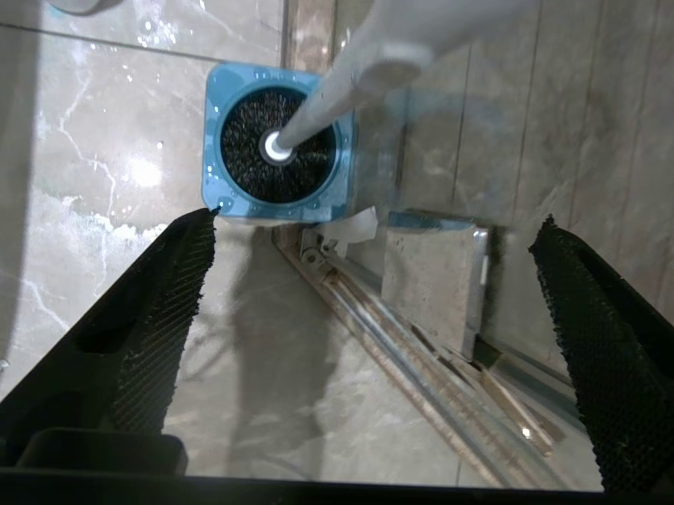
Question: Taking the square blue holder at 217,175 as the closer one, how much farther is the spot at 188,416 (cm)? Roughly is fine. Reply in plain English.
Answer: About 19 cm further away.

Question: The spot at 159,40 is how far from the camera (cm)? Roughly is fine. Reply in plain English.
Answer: Maybe 44 cm.

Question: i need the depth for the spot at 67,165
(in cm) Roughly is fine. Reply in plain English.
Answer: It's 43 cm away.

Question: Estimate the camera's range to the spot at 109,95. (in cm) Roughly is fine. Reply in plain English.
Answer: It's about 43 cm away.

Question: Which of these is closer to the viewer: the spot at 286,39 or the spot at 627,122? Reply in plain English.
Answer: That's the spot at 286,39.

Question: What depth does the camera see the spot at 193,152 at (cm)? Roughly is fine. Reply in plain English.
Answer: 46 cm from the camera.

